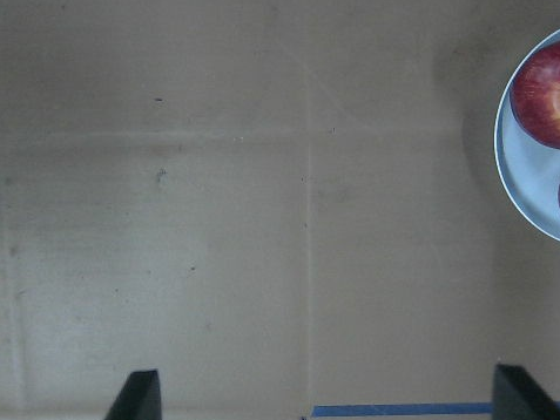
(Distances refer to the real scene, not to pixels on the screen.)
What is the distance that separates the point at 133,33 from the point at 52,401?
0.32 m

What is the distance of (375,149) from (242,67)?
0.13 meters

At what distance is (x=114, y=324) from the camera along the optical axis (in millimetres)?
467

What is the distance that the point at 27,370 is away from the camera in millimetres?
473

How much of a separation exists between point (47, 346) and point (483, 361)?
373 millimetres

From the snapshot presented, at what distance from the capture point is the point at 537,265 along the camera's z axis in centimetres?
46.1

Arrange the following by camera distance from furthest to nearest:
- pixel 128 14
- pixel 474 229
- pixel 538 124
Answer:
pixel 474 229
pixel 128 14
pixel 538 124

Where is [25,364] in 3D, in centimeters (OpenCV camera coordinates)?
(-21.8, 13.2, 47.2)

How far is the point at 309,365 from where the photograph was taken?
1.558 ft

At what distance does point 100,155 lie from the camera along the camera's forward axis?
0.44 metres

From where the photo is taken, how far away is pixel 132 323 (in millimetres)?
467

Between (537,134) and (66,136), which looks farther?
(66,136)

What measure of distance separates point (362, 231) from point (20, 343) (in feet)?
1.00

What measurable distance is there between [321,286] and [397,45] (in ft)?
0.68

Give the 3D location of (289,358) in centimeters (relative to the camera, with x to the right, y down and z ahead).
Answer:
(0.8, 12.7, 47.4)

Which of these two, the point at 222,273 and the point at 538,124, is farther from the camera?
the point at 222,273

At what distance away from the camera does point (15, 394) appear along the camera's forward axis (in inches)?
18.77

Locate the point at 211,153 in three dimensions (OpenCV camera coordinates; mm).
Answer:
(-55, -46, 443)

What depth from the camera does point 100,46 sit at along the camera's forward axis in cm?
42.7

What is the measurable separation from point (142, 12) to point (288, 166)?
167 mm

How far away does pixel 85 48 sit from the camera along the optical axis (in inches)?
16.81

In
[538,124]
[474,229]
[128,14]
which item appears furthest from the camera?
[474,229]

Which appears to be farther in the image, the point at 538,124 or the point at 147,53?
the point at 147,53
